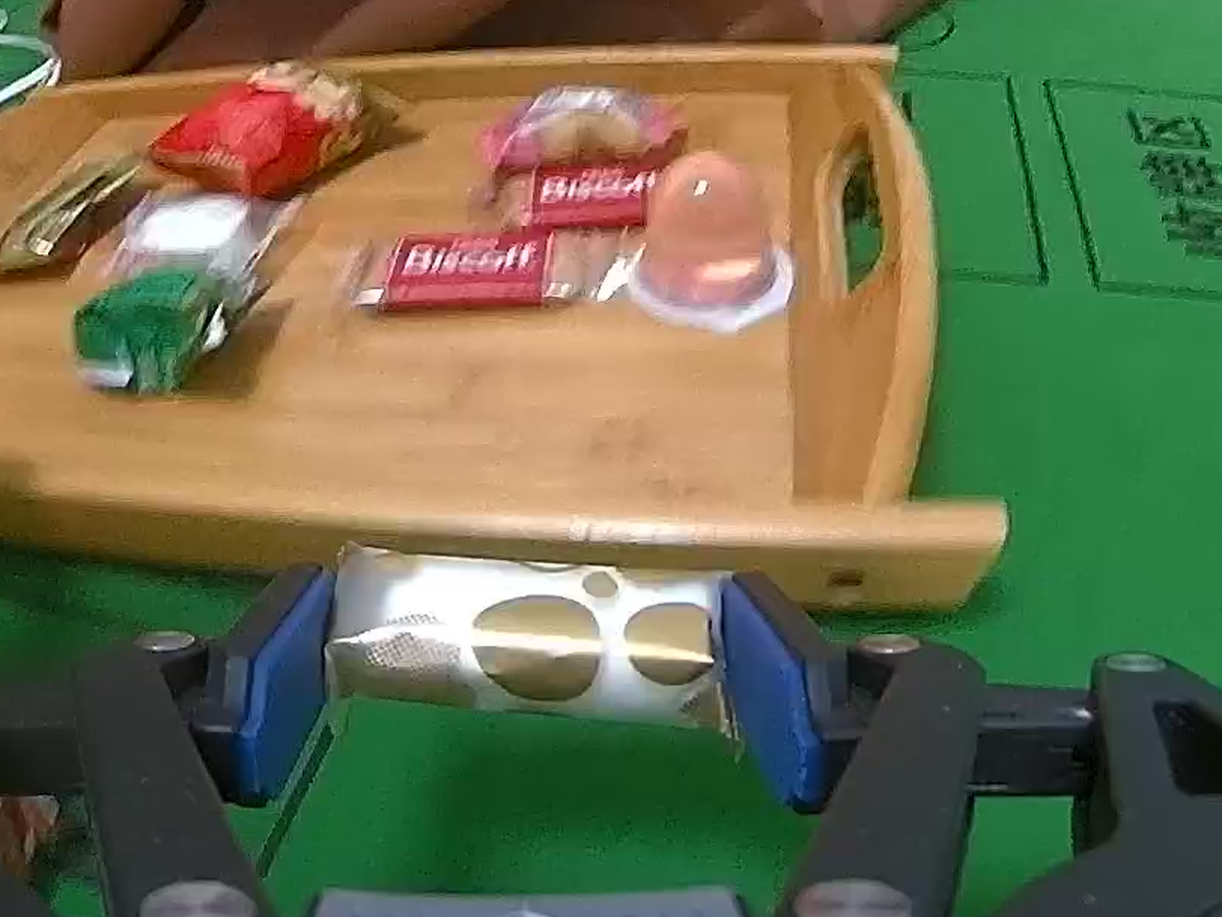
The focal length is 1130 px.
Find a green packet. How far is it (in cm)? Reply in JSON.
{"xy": [146, 327], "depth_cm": 29.0}
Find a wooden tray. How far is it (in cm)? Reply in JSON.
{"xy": [589, 428], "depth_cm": 27.1}
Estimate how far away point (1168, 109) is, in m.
0.399
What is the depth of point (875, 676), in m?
0.097
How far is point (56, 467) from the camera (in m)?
0.251
